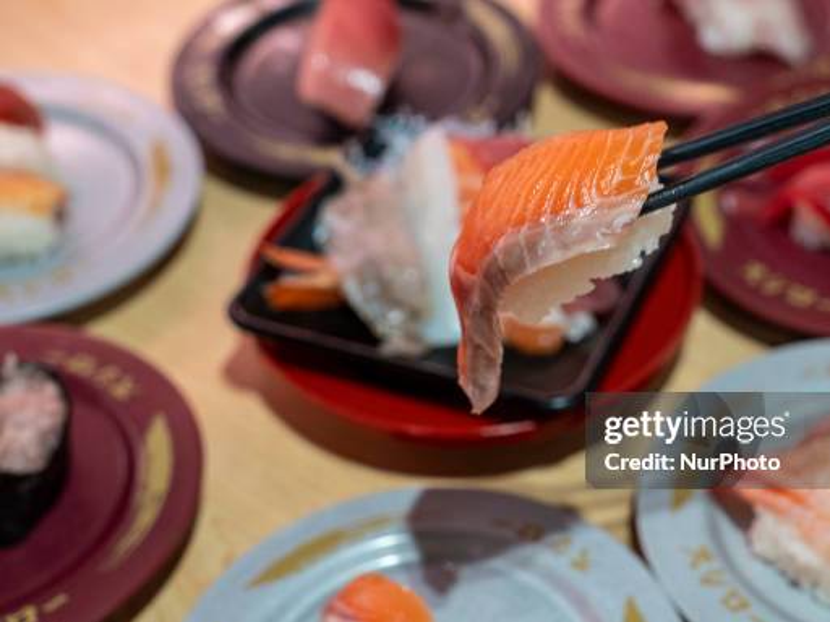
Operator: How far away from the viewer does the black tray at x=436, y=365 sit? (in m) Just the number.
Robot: 0.571
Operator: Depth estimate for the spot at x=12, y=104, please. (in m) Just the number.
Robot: 0.660
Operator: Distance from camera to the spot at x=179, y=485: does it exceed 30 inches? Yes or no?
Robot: No.
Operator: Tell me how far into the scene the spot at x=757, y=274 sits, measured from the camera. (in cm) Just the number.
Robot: 61.5
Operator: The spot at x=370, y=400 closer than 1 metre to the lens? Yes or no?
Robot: Yes.
